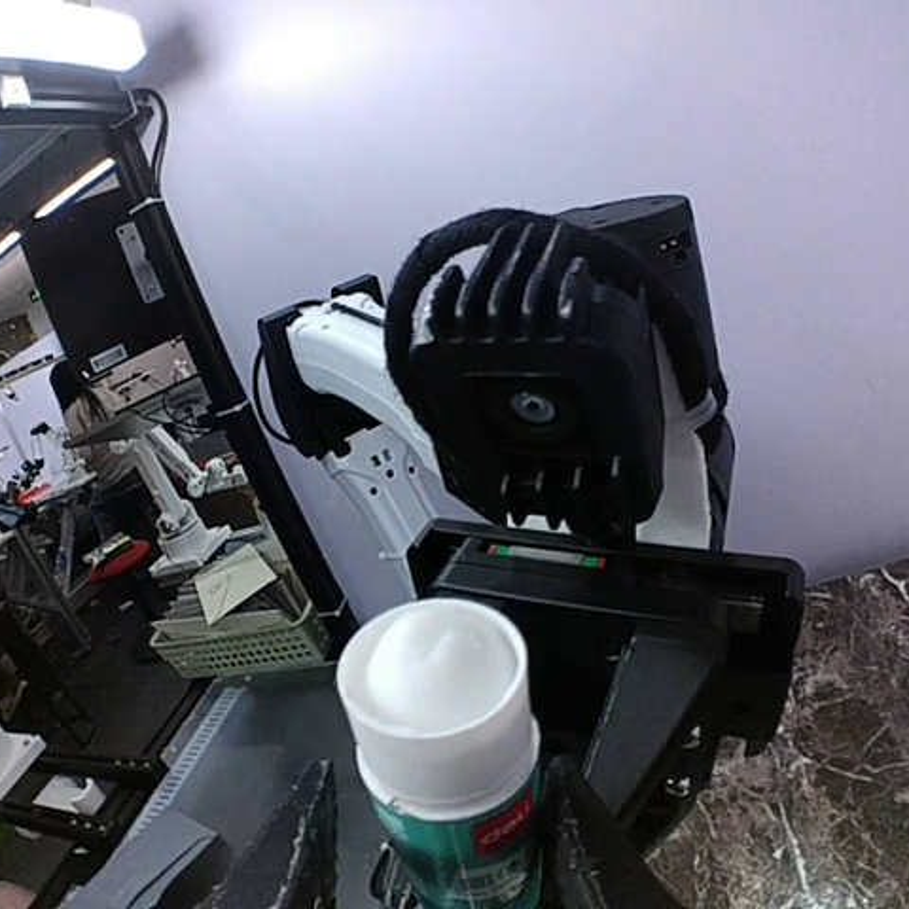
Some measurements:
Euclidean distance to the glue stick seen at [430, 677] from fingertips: 37 mm
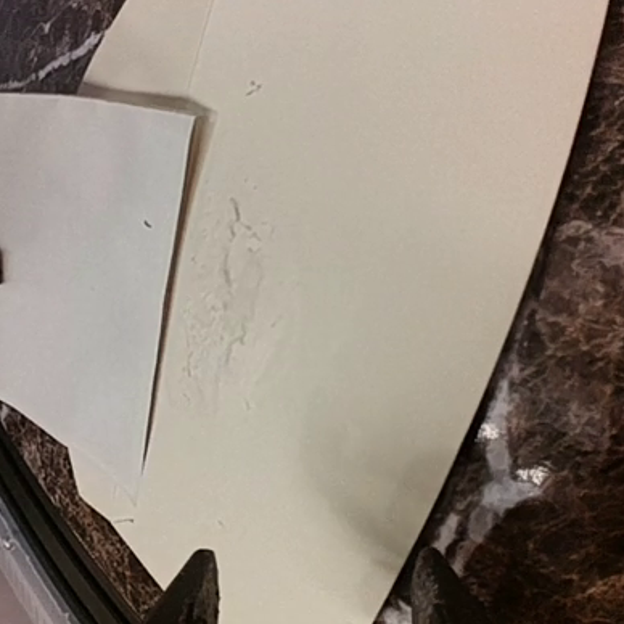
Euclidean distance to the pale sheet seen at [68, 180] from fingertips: 134 mm
